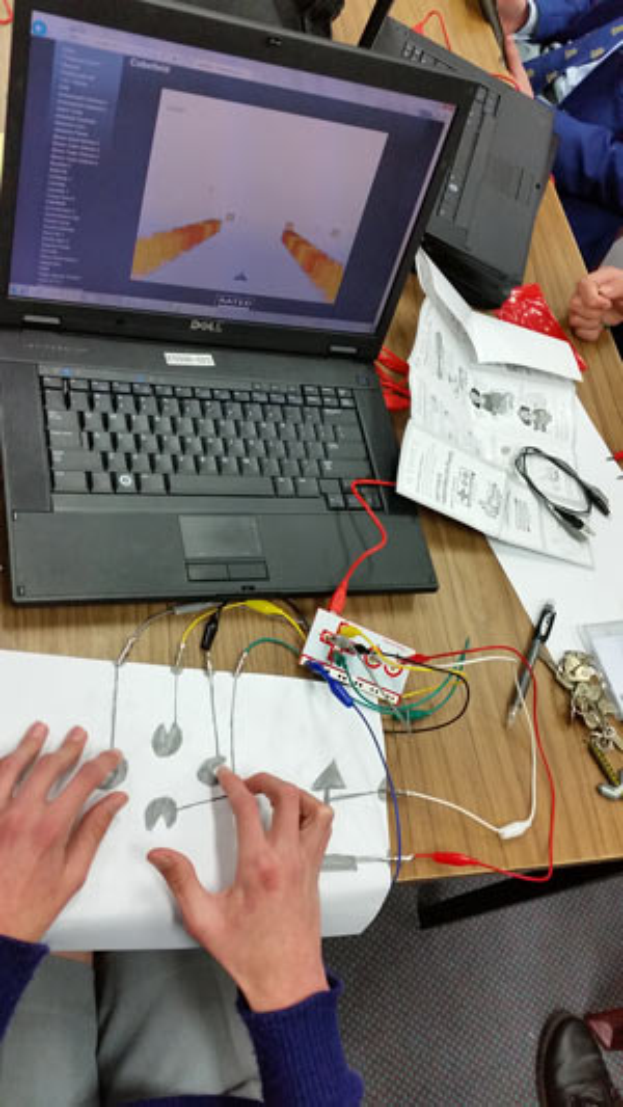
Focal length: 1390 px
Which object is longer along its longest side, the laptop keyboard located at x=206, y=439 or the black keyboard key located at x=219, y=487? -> The laptop keyboard
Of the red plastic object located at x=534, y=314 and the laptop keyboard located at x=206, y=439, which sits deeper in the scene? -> The red plastic object
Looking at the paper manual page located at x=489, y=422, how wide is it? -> Around 0.6 ft
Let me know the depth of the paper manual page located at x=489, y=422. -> Around 4.3 ft
